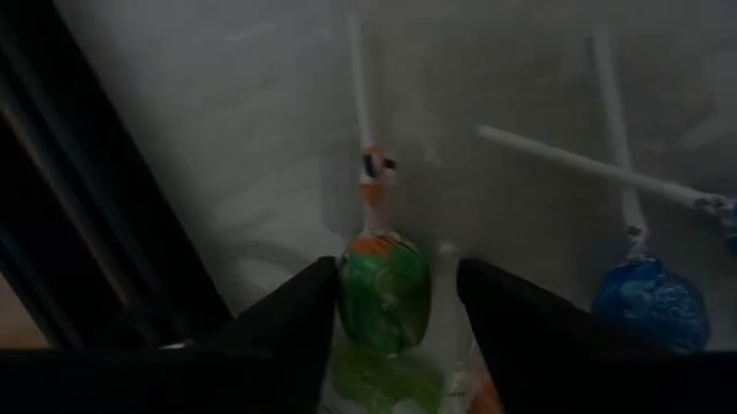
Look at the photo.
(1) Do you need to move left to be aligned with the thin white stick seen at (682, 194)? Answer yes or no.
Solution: No.
